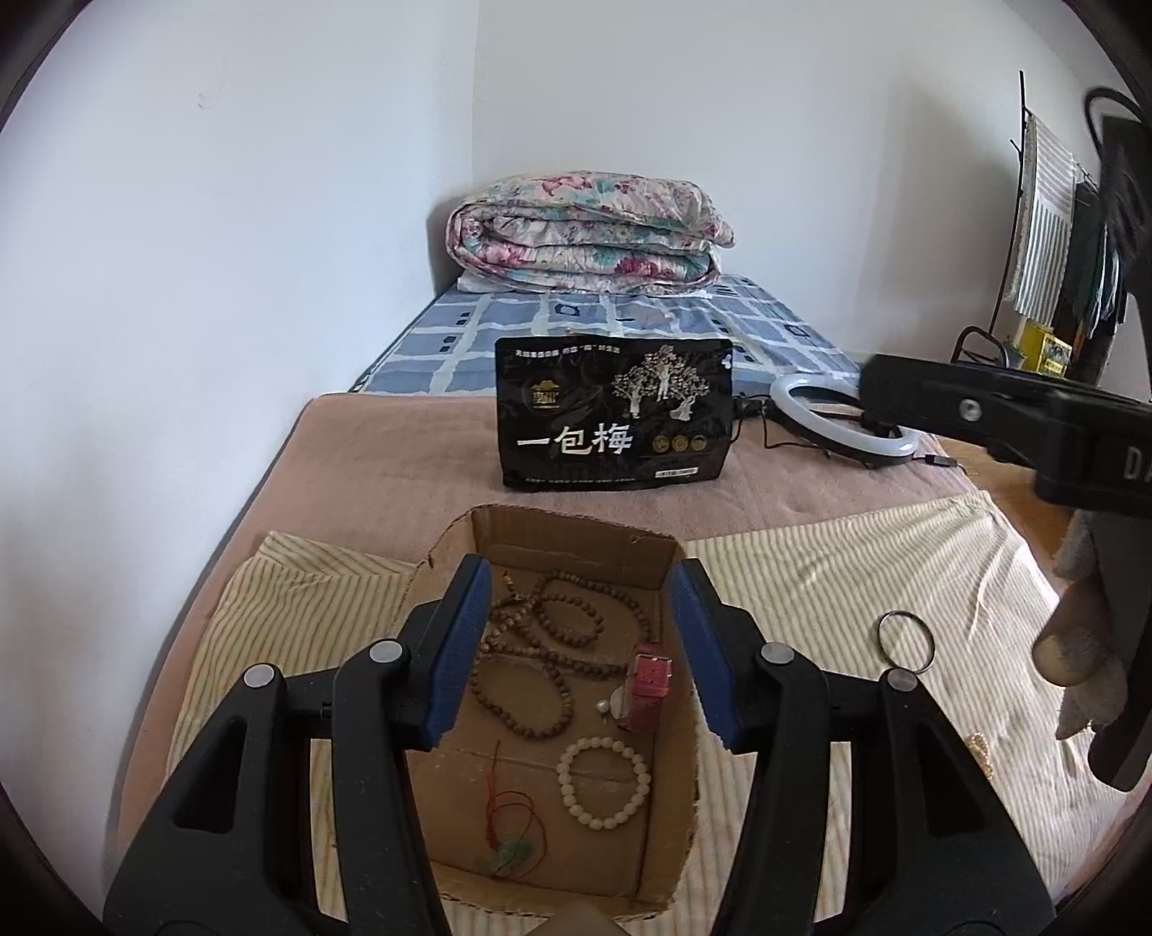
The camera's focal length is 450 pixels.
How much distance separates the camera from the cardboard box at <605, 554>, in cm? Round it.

33

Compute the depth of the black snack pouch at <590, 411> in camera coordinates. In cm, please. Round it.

43

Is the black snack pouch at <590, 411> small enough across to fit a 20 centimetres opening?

yes

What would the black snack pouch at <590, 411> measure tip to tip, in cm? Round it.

24

